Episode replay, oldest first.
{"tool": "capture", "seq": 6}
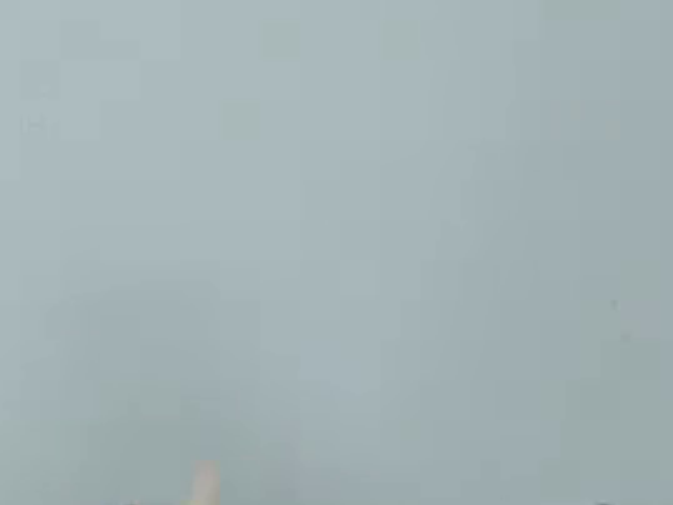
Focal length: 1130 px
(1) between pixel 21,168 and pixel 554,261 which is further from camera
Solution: Pixel 554,261.
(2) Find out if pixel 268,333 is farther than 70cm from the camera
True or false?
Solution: False.
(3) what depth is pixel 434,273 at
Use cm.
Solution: Roughly 43.8cm.
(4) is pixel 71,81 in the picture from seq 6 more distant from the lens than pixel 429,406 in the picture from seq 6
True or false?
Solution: False.
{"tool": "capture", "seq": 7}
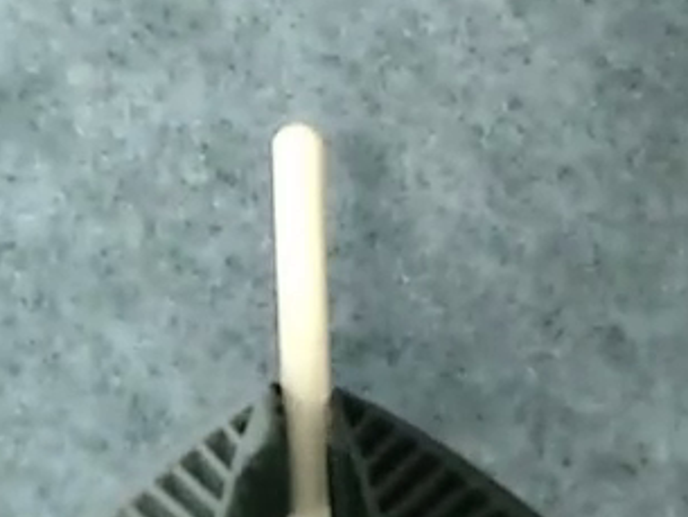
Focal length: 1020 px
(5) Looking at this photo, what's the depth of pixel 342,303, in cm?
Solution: Roughly 14.1cm.
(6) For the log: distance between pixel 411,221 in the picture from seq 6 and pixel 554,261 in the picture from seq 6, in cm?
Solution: Roughly 6.3cm.
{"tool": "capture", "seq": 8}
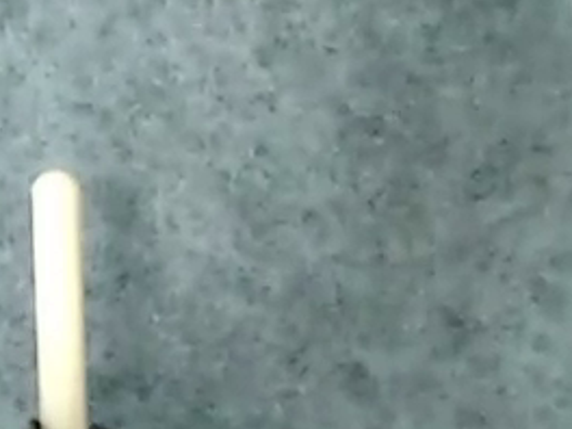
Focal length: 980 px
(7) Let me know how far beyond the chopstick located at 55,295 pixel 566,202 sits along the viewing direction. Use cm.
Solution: Roughly 3.5cm.
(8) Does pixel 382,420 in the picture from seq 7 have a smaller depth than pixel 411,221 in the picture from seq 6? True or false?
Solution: True.
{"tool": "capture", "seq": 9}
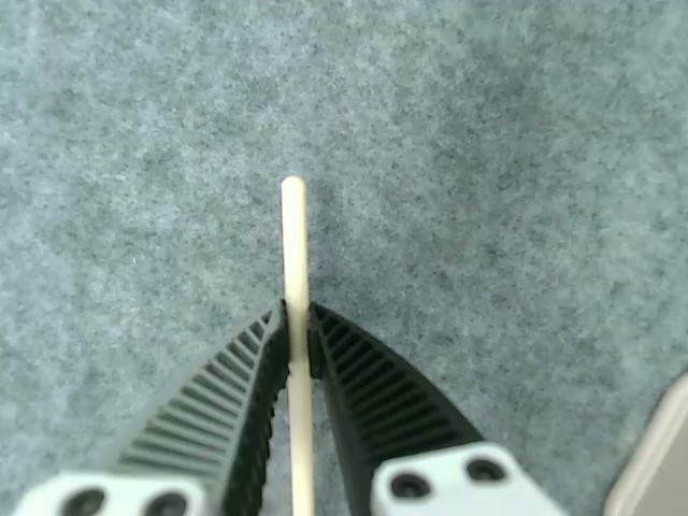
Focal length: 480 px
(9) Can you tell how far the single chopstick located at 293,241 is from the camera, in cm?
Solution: Roughly 12.2cm.
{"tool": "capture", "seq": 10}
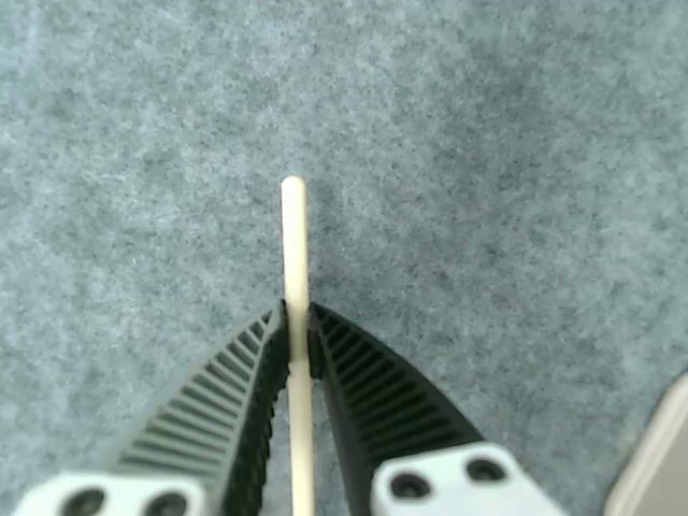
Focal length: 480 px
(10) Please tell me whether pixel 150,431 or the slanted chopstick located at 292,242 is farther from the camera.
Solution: The slanted chopstick located at 292,242.
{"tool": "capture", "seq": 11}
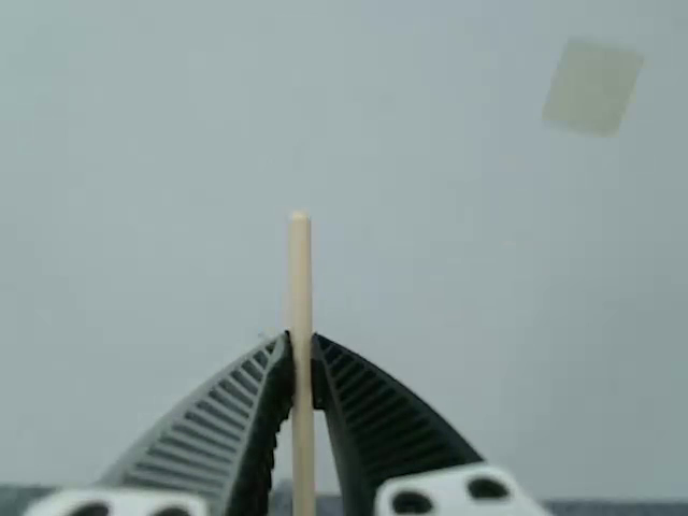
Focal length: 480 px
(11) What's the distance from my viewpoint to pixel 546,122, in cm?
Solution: Roughly 32.5cm.
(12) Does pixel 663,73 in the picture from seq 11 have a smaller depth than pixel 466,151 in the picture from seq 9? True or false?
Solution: False.
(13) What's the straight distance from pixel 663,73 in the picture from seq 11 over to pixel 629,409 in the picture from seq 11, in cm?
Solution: Roughly 28.9cm.
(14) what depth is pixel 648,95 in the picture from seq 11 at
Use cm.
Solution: Roughly 31.9cm.
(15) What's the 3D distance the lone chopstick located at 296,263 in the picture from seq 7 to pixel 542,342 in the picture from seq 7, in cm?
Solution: Roughly 4.2cm.
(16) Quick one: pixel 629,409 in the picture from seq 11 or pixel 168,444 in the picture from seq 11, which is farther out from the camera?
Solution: Pixel 629,409 in the picture from seq 11.
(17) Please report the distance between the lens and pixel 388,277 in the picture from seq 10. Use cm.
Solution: Roughly 14.4cm.
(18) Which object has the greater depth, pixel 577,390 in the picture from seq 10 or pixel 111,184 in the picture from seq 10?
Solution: Pixel 577,390 in the picture from seq 10.
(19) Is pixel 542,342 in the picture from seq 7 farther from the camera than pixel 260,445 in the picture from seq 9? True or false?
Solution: True.
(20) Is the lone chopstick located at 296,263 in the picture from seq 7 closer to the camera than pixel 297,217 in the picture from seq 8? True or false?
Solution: True.
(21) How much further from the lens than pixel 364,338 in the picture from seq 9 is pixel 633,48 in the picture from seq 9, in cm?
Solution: Roughly 3.6cm.
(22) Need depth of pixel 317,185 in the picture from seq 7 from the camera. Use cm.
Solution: Roughly 12.1cm.
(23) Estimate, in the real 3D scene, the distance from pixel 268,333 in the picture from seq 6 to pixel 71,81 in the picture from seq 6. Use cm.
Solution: Roughly 12.8cm.
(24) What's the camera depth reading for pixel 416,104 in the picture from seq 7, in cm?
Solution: Roughly 14.0cm.
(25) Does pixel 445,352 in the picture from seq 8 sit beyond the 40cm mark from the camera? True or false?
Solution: False.
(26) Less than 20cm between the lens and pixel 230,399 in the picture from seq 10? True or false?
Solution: True.
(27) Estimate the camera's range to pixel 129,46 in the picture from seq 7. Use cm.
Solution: Roughly 13.6cm.
